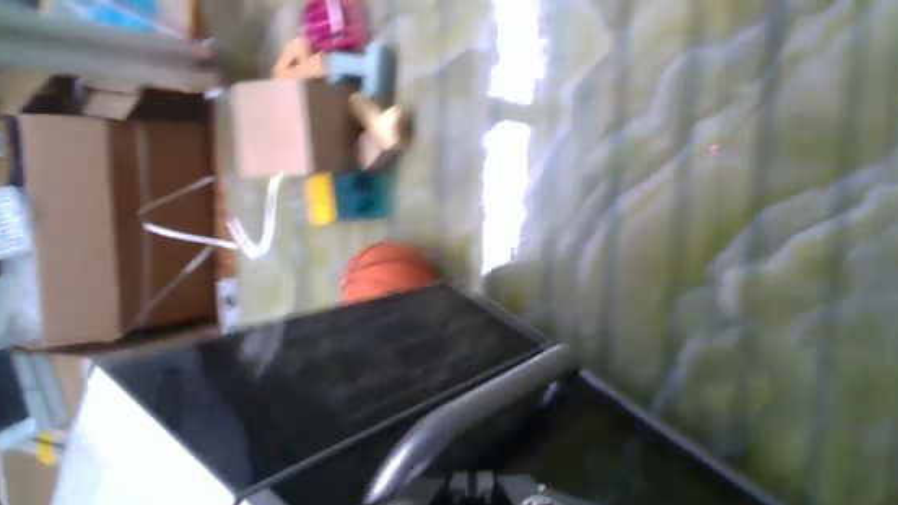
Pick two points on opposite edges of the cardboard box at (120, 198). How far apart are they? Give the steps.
Physical size ≈ 45.8 cm
Opposite edges: (112, 120), (134, 328)
Size in the image = √((134 - 112)² + (328 - 120)²) = 209 px
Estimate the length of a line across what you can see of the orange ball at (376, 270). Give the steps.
Physical size ≈ 5.4 cm
Opposite edges: (343, 278), (425, 259)
Size in the image = √((425 - 343)² + (278 - 259)²) = 84 px
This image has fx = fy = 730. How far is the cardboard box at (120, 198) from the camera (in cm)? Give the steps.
Distance from the camera = focal length · physical size / size in the image = 730 · 45.8 / 209 = 160.0 cm
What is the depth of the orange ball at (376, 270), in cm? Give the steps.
Distance from the camera = focal length · physical size / size in the image = 730 · 5.4 / 84 = 46.9 cm
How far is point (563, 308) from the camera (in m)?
0.46
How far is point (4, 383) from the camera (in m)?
1.55
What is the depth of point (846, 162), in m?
0.37
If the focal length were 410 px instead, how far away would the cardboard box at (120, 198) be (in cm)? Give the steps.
Distance from the camera = focal length · physical size / size in the image = 410 · 45.8 / 209 = 89.8 cm
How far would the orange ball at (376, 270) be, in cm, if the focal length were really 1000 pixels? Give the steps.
Distance from the camera = focal length · physical size / size in the image = 1000 · 5.4 / 84 = 64.3 cm
